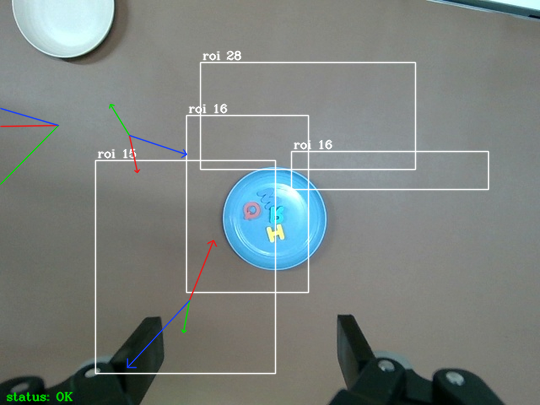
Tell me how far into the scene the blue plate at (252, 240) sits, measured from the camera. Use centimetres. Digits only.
64.4
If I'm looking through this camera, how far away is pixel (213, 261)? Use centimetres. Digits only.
66.0
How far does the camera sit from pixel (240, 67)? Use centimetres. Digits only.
63.0
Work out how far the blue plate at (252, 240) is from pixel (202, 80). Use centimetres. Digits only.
32.8
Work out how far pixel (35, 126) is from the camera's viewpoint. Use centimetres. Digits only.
66.3
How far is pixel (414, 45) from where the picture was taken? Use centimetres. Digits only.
60.7
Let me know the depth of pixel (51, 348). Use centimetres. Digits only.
69.4
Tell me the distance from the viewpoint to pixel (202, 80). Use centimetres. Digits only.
63.6
